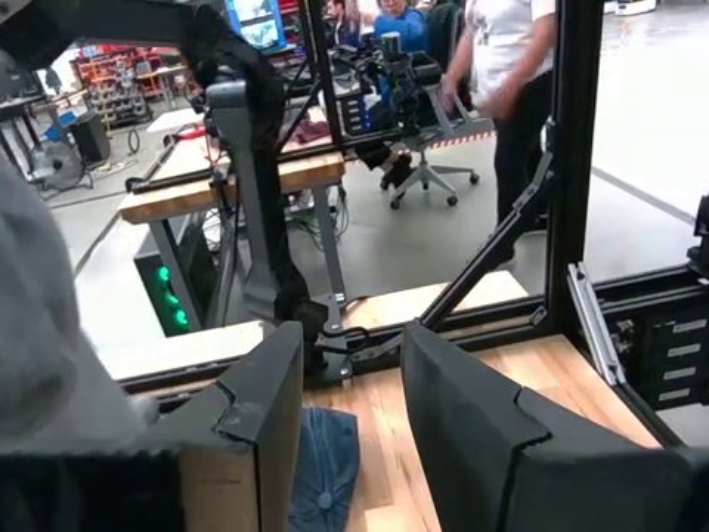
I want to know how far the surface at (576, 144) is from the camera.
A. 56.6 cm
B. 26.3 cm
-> A
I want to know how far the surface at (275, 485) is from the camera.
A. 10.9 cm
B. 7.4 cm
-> B
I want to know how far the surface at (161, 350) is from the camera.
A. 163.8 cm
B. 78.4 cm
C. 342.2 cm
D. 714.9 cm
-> B
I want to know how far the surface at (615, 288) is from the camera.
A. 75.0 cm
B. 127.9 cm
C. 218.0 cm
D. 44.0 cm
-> A
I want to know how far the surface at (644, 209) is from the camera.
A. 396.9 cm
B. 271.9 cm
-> B
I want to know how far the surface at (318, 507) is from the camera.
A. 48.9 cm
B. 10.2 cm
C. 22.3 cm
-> A
